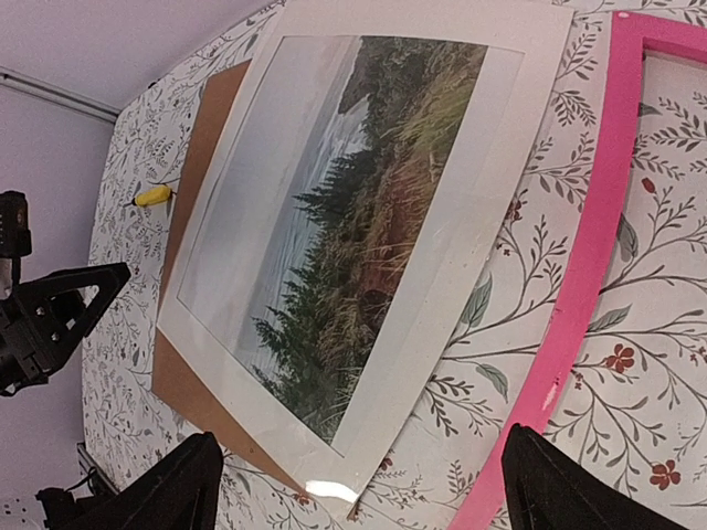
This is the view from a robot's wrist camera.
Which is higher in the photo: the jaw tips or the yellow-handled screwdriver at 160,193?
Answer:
the yellow-handled screwdriver at 160,193
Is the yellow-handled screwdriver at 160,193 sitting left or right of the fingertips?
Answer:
left
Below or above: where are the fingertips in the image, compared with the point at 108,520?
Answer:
above
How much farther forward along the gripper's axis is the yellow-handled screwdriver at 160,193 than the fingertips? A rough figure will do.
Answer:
37 cm
